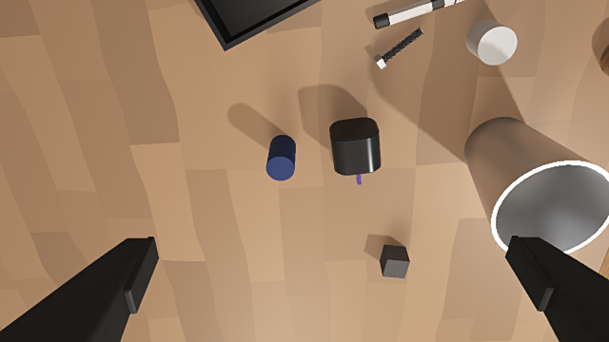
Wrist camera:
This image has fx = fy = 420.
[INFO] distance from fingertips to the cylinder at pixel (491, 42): 29 cm.
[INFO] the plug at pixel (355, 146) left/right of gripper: Right.
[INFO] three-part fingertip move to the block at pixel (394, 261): Right 9 cm, down 24 cm and forward 25 cm.
